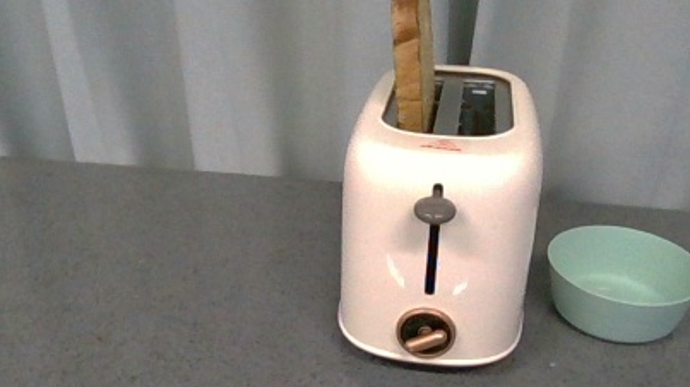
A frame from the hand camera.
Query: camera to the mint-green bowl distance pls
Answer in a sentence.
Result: The estimated depth of the mint-green bowl from the camera is 57.9 centimeters.
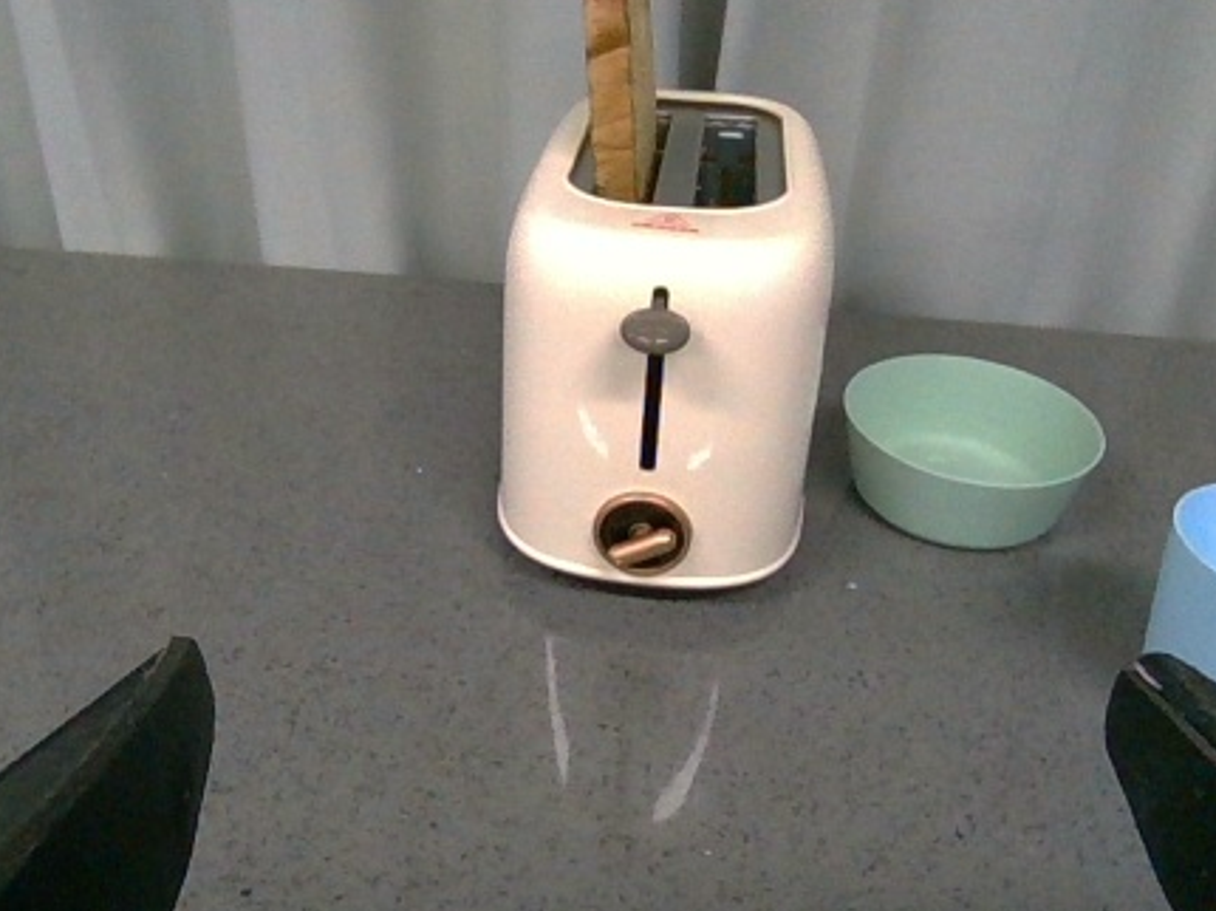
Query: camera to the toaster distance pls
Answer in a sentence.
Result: The estimated depth of the toaster from the camera is 38.9 centimeters.
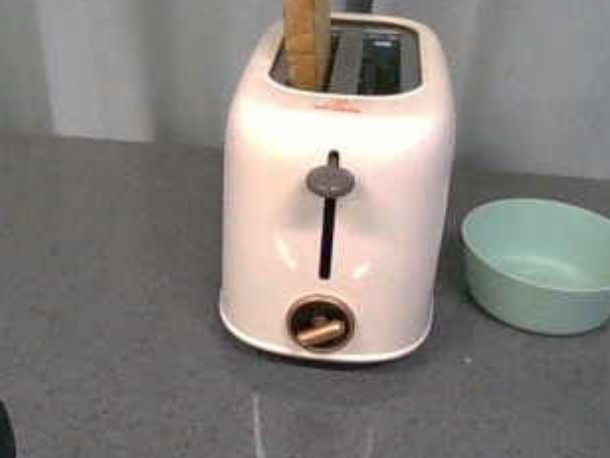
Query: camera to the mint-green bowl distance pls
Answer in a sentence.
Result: The estimated depth of the mint-green bowl from the camera is 58.0 centimeters.
